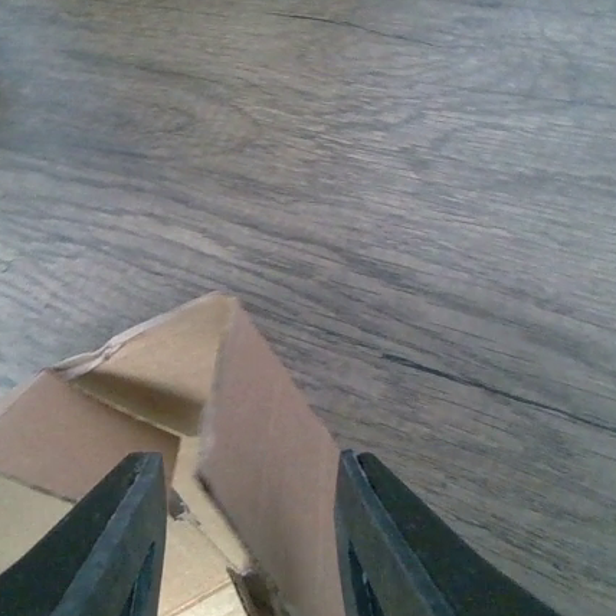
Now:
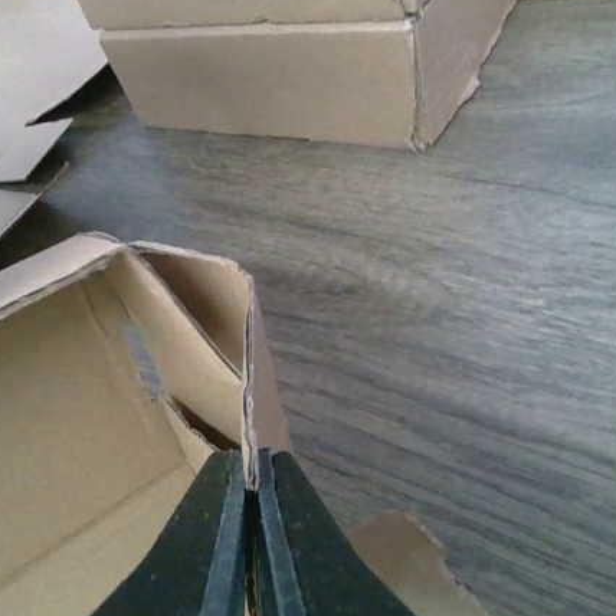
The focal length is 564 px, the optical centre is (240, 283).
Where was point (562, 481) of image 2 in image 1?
[304, 266]
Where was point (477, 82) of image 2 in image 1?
out of view
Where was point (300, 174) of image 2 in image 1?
[153, 19]
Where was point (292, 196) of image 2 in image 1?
[144, 41]
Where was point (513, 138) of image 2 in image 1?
out of view
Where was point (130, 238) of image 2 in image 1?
[9, 92]
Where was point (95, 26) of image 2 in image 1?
out of view
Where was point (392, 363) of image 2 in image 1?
[203, 187]
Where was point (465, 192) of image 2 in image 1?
[285, 29]
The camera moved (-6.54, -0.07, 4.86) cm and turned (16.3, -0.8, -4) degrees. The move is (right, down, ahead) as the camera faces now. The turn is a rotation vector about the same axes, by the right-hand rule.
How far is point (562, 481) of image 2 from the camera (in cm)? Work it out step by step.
Same point in image 1: (304, 266)
Lens distortion: small
With the camera's turn undone = (304, 266) rotated by (-16.3, 0.8, 4) degrees = (310, 435)
Disparity in x = 310 - 562 = -252 px
Pixels from centre = 310 - 240 = 70 px
Depth = (focal length · move right - pixels from centre · move ahead) / disparity = (564 · (-6.54) - 70 · 4.86) / (-252) = (-3688.56 - 340.2) / (-252) = -4028.76 / (-252) = 16.0 cm
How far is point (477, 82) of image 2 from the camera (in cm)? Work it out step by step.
Same point in image 1: out of view, so can't triangulate
Estimated depth ≈ 27.9 cm
